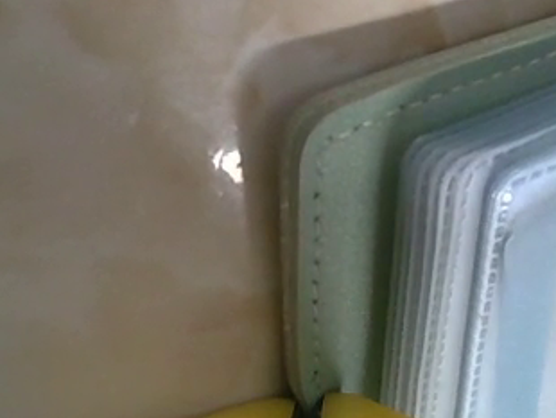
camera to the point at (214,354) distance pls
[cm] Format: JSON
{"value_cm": 8.2}

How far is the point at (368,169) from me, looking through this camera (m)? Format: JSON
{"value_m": 0.075}

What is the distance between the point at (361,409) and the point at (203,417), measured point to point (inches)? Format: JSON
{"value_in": 0.7}

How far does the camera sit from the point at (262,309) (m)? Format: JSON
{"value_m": 0.082}

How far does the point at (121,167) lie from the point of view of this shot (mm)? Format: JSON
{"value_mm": 64}

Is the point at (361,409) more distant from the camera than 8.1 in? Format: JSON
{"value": false}

